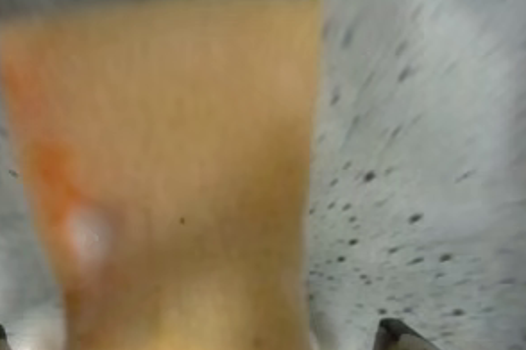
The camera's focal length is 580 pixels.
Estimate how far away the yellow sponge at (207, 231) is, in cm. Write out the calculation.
Actual size ≈ 4.7 cm
Opposite edges: (41, 239), (302, 228)
Size in the image = √((302 - 41)² + (239 - 228)²) = 261 px
Depth = focal length × actual size / size in the image = 580 × 4.7 / 261 = 10.4 cm
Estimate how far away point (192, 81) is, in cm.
9.8
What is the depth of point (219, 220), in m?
0.10
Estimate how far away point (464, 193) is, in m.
0.12
